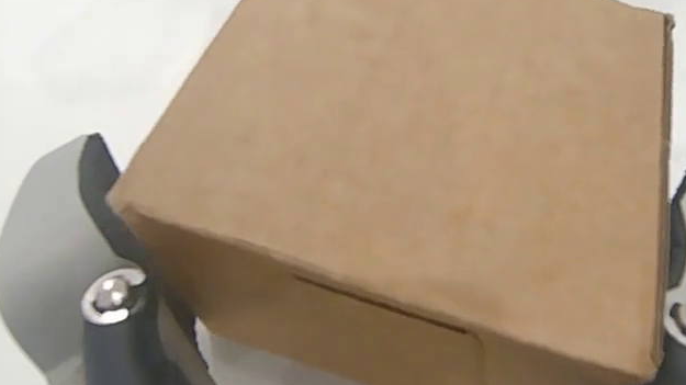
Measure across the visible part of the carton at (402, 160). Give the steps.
True size ≈ 8.1 cm
Endpoints: (182, 85), (664, 251)
Apparent size = √((664 − 182)² + (251 − 85)²) = 510 px
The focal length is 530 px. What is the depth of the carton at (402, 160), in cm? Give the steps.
Distance from the camera = focal length × true size ÷ apparent size = 530 × 8.1 ÷ 510 = 8.4 cm
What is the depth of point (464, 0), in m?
0.105
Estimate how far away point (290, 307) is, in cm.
8.7
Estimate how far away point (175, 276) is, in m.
0.090
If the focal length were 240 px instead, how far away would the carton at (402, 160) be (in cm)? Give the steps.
Distance from the camera = focal length × true size ÷ apparent size = 240 × 8.1 ÷ 510 = 3.8 cm
